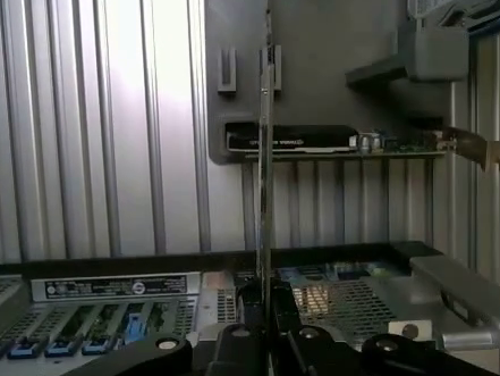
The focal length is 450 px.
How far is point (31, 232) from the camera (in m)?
0.382
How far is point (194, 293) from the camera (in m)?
0.375
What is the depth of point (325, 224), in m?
0.390
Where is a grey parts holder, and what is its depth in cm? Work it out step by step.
Location: (333, 23)
Endpoints: (205, 31), (401, 26)
Apparent size = √((401 − 205)² + (31 − 26)²) = 196 px
Physical size ≈ 16.4 cm
Distance from the camera = focal length × physical size / apparent size = 450 × 16.4 / 196 = 37.7 cm
